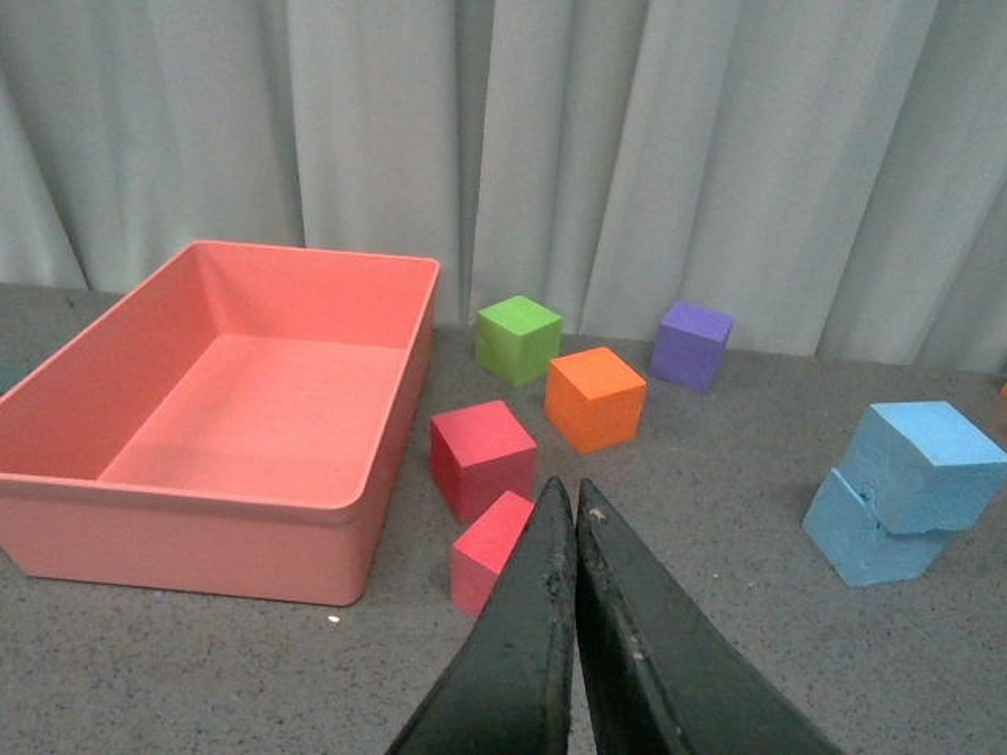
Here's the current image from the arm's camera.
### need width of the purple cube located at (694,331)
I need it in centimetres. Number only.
6

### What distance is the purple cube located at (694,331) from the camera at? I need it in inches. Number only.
24

